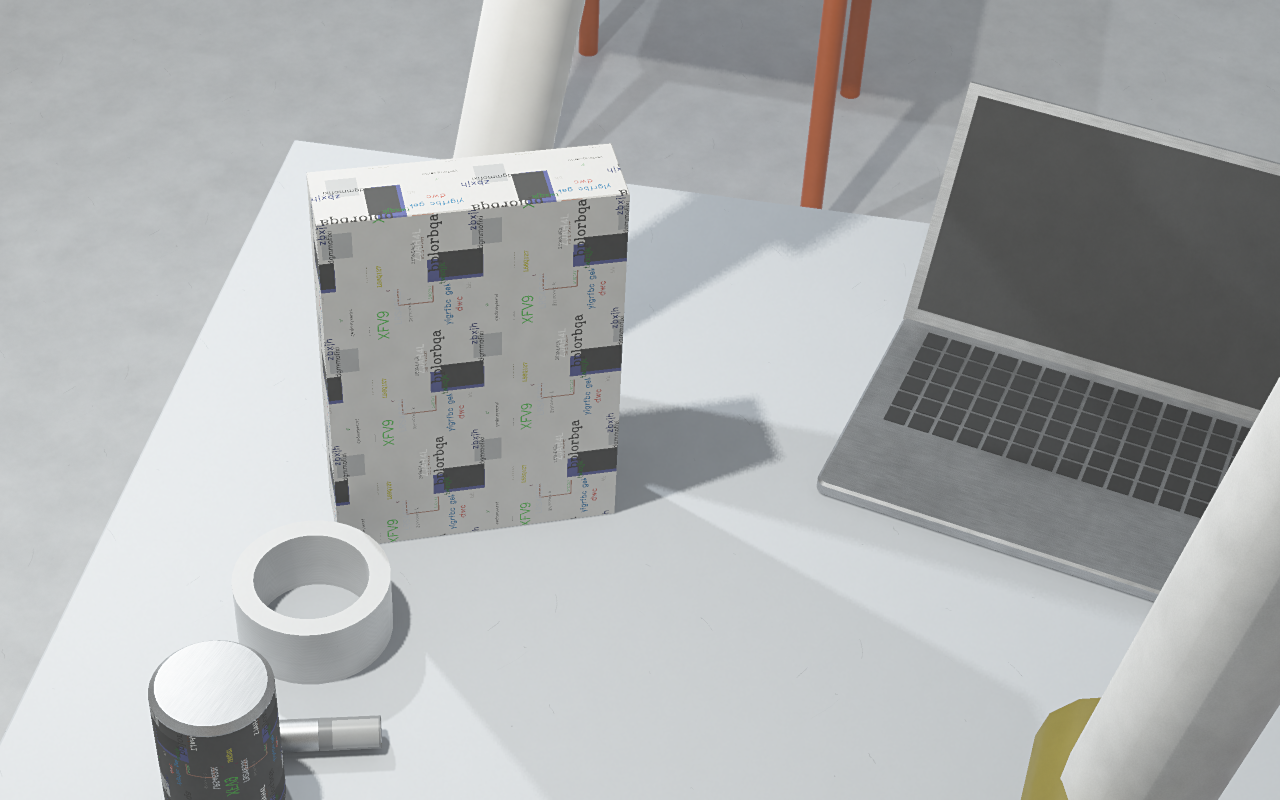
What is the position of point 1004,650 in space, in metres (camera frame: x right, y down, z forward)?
(0.247, 0.170, 1.478)

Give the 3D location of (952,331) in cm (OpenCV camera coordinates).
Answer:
(24.5, -5.4, 170.8)

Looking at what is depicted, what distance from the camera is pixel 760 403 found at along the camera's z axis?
5.426 ft

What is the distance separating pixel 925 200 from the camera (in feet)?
9.49

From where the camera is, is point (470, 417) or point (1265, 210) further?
point (1265, 210)

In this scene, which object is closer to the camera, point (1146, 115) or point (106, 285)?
point (106, 285)

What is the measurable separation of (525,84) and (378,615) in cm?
37.2

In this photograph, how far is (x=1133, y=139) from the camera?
1650 millimetres

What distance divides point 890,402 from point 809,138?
1.07m

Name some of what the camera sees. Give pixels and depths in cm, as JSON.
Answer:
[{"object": "laptop", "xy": [1074, 343], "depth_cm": 167.9}]

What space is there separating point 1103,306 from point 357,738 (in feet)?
2.21

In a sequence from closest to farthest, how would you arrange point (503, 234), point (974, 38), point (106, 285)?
point (503, 234), point (106, 285), point (974, 38)

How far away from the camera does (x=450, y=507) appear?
1.52 meters

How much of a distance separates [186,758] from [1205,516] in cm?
60.3

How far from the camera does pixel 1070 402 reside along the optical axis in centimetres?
165.0

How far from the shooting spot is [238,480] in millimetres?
1568

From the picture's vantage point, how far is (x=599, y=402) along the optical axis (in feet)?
4.87

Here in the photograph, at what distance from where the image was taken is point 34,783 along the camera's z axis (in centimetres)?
136.0
